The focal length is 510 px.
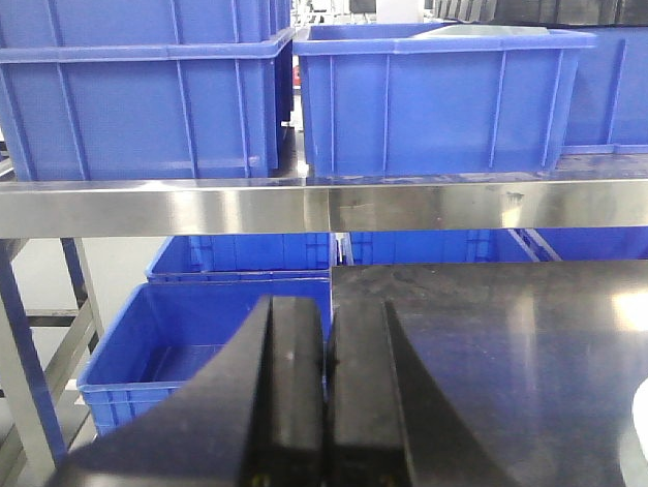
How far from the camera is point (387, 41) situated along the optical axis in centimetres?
57.4

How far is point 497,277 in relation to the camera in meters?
0.60

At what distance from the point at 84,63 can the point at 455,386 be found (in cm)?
52.0

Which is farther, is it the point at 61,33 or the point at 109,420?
the point at 109,420

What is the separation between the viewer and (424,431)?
7.5 centimetres

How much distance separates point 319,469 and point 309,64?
573 millimetres

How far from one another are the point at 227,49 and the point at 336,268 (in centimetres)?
28.4

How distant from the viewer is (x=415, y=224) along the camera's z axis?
61.0cm

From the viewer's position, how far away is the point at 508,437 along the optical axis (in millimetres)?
387

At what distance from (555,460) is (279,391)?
34.7cm

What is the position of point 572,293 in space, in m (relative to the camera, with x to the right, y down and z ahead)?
(0.267, 0.053, 0.566)

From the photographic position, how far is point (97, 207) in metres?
0.59

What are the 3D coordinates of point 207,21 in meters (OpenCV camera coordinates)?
(-0.130, -0.249, 0.563)

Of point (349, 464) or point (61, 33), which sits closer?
point (349, 464)

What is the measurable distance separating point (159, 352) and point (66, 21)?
2.427 feet

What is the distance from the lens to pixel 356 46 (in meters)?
0.58

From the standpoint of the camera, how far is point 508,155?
649mm

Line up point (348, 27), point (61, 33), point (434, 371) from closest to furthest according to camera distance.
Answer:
point (434, 371) → point (61, 33) → point (348, 27)

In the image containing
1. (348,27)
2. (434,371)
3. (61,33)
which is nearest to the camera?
(434,371)

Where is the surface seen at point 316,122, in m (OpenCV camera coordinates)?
(-0.009, -0.149, 0.626)

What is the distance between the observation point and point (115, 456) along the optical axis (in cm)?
6.0

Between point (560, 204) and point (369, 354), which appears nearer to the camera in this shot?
point (369, 354)

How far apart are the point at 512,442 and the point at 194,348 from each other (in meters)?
0.85
